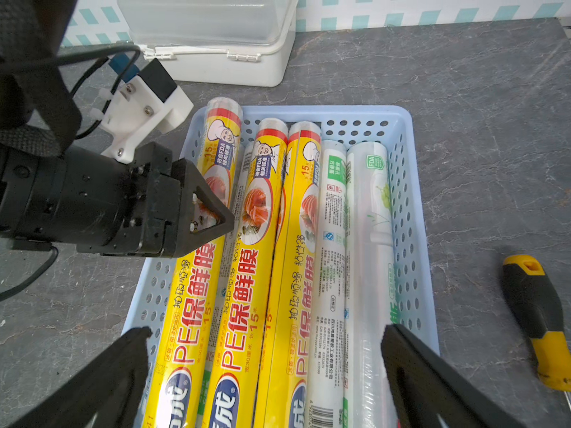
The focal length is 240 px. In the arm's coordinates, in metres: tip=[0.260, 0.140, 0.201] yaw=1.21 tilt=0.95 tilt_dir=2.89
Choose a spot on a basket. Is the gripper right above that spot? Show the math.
Basket: pixel (351, 124)
Going straight down, the gripper lands at: (286, 346)
Offset right in the image ≈ 0.086 m
Offset up in the image ≈ 0.223 m
Image right, in the arm's axes = (cos(yaw), sin(yaw)) = (cos(1.21), sin(1.21)) = (0.353, 0.936)
Image up, in the arm's axes = (-sin(yaw), cos(yaw)) = (-0.936, 0.353)
Move = offset right × image right + offset up × image up = 0.086 × (0.353, 0.936) + 0.223 × (-0.936, 0.353) = (-0.178, 0.159) m
Target = tip + move = (0.260, 0.140) + (-0.178, 0.159) = (0.082, 0.299) m
Distance to move = √((-0.178)² + 0.159²) = 0.239 m
Lined up (within 0.02 m)? 0.239 ≥ 0.02, so no
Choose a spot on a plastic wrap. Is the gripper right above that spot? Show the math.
Plastic wrap: pixel (372, 311)
Going straight down, the gripper lands at: (286, 346)
Offset right in the image ≈ 0.079 m
Offset up in the image ≈ 0.028 m
Image right, in the arm's axes = (cos(yaw), sin(yaw)) = (cos(1.21), sin(1.21)) = (0.353, 0.936)
Image up, in the arm's axes = (-sin(yaw), cos(yaw)) = (-0.936, 0.353)
Move = offset right × image right + offset up × image up = 0.079 × (0.353, 0.936) + 0.028 × (-0.936, 0.353) = (0.002, 0.084) m
Target = tip + move = (0.260, 0.140) + (0.002, 0.084) = (0.262, 0.224) m
Distance to move = √(0.002² + 0.084²) = 0.084 m
Lined up (within 0.02 m)? 0.084 ≥ 0.02, so no
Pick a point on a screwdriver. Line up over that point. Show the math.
Screwdriver: pixel (530, 293)
Going straight down, the gripper lands at: (286, 346)
Offset right in the image ≈ 0.228 m
Offset up in the image ≈ 0.043 m
Image right, in the arm's axes = (cos(yaw), sin(yaw)) = (cos(1.21), sin(1.21)) = (0.353, 0.936)
Image up, in the arm's axes = (-sin(yaw), cos(yaw)) = (-0.936, 0.353)
Move = offset right × image right + offset up × image up = 0.228 × (0.353, 0.936) + 0.043 × (-0.936, 0.353) = (0.040, 0.229) m
Target = tip + move = (0.260, 0.140) + (0.040, 0.229) = (0.300, 0.369) m
Distance to move = √(0.040² + 0.229²) = 0.232 m
Lined up before the move (within 0.02 m)? 0.232 ≥ 0.02, so no
